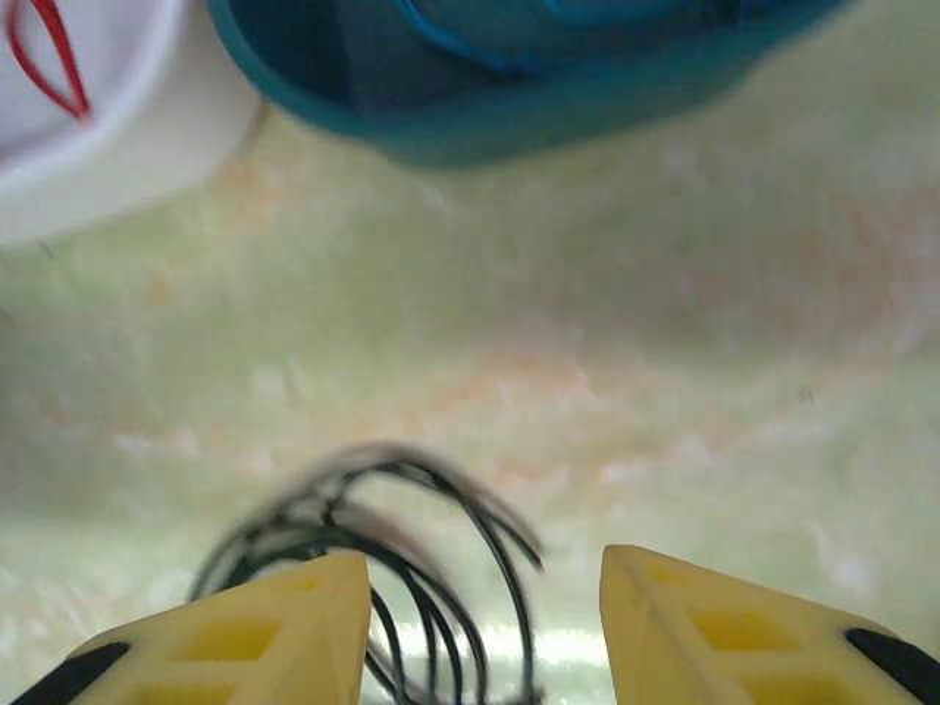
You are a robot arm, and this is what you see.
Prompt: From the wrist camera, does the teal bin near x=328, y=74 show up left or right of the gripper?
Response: It's left for the teal bin.

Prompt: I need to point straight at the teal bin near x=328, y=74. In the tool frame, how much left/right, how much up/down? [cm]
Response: It's 4.9 cm left and 7.7 cm up.

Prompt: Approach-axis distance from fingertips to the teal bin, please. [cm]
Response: Approx. 13.4 cm.

